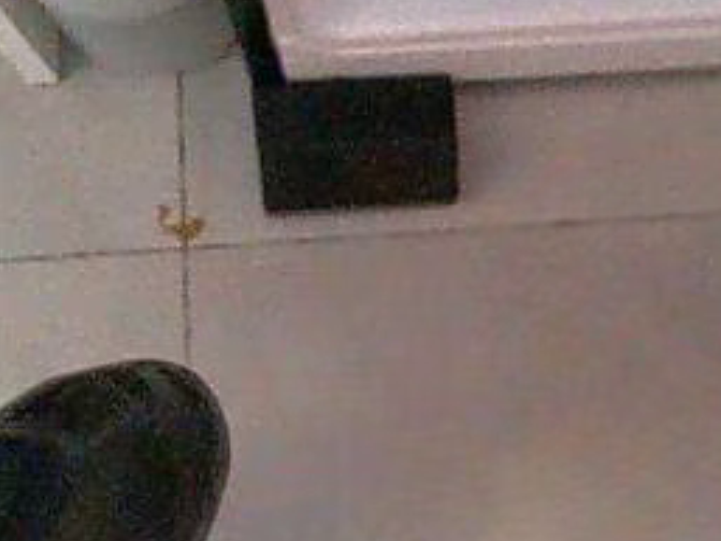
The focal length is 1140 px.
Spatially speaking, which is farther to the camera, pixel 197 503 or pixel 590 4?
pixel 590 4

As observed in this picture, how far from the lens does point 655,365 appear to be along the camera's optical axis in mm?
636

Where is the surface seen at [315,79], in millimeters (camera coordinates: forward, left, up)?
(619, 24, 104)

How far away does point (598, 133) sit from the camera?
65.9 cm

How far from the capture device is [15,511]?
2.80 inches

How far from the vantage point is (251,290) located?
2.138ft

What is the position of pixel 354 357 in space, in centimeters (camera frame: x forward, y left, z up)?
(64.3, 0.3, -4.9)

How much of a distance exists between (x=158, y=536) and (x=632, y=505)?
1.868ft

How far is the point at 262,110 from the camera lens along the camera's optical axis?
62.0cm

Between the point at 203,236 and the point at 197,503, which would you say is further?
the point at 203,236

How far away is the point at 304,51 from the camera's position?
0.586 meters

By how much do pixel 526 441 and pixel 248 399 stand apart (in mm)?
158

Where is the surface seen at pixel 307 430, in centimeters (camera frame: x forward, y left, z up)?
(63.7, 2.9, -9.0)

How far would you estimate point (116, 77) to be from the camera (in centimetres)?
67.9

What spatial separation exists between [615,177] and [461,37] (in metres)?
0.137

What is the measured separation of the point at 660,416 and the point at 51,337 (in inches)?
13.73

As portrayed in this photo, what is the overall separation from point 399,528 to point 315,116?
232 mm

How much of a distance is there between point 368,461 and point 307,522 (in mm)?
48

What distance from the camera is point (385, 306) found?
0.647 metres

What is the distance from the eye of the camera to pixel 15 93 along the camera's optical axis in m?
0.680
